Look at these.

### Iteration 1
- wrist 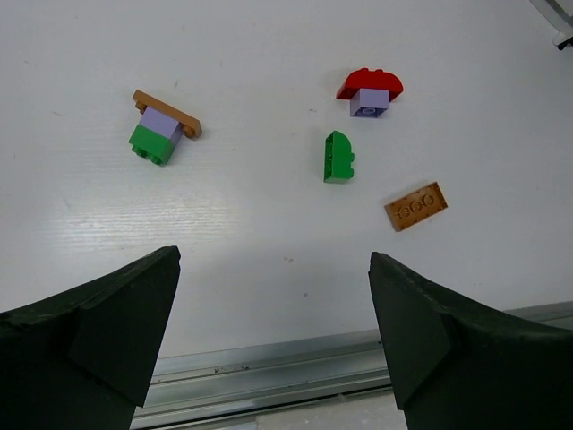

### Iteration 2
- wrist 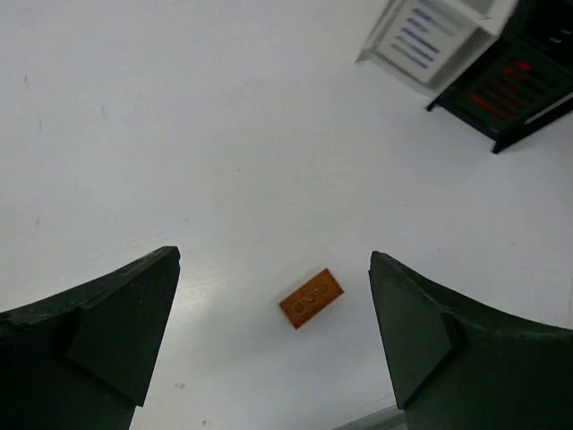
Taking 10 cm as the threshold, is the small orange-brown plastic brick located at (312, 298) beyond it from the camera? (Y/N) Y
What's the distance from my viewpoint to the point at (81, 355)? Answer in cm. 8.1
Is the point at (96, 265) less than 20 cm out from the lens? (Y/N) N
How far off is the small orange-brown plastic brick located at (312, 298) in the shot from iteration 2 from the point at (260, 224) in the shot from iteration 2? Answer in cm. 9.5
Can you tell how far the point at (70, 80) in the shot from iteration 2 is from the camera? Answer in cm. 38.4
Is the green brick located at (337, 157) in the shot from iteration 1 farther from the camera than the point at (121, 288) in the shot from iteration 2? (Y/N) Y
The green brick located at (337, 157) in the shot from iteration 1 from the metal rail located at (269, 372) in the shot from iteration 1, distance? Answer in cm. 22.9
